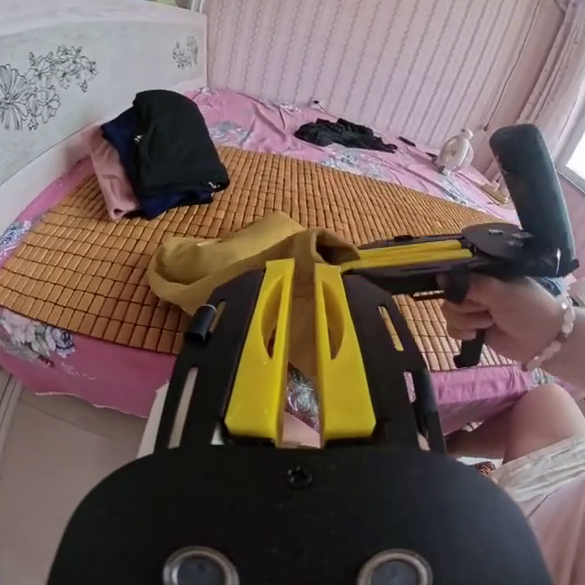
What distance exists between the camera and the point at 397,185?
1.289 m

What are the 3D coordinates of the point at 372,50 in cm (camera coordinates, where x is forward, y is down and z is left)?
(171.1, -208.2, -67.3)

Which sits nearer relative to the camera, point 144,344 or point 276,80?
point 144,344

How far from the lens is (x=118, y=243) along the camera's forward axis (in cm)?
62.3

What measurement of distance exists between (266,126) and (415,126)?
1.698m

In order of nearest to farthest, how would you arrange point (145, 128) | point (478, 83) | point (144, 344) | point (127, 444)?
1. point (144, 344)
2. point (145, 128)
3. point (127, 444)
4. point (478, 83)

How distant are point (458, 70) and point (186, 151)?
106.02 inches

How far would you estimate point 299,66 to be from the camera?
1870 millimetres

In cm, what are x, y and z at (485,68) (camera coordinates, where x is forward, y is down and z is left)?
(164.6, -212.5, -186.5)

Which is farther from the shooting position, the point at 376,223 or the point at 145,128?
the point at 376,223

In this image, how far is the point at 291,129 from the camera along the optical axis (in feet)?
4.997

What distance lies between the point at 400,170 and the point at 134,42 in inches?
64.08

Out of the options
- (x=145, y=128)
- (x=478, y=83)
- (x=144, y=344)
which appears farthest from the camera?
(x=478, y=83)

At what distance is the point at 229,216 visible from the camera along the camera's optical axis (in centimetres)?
80.3

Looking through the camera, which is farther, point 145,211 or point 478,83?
point 478,83

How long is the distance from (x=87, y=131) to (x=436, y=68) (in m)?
2.759

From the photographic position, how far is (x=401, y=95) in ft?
6.592

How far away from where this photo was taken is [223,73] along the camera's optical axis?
1.885 m

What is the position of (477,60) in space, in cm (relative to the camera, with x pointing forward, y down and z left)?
(160.8, -216.2, -175.4)

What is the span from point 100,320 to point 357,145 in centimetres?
171.2

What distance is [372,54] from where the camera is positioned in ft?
5.735

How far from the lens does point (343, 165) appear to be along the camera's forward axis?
4.279ft

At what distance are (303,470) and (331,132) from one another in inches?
72.16
